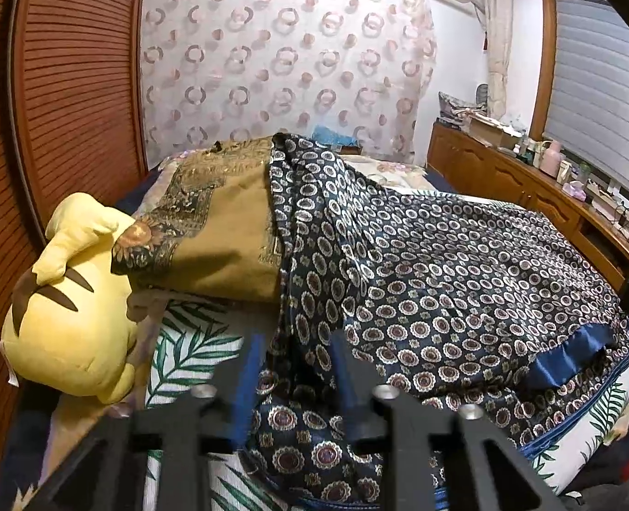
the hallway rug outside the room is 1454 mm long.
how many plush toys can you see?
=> there is one plush toy.
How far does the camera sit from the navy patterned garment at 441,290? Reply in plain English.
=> The navy patterned garment at 441,290 sits about 24.5 cm away.
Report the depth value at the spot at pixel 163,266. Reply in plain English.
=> Looks like 17.1 cm.
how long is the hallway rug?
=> the hallway rug is 1454 mm long.
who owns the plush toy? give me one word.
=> unknown
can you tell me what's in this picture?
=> a bedroom seen past dark gripper fingers, with patterned fabrics spread over a bed, a yellow plush toy on the left and a wooden cabinet by the window.
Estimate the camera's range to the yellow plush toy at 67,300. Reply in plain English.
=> Somewhere near 29.2 cm.
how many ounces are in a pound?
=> there are 16 ounces in a pound.
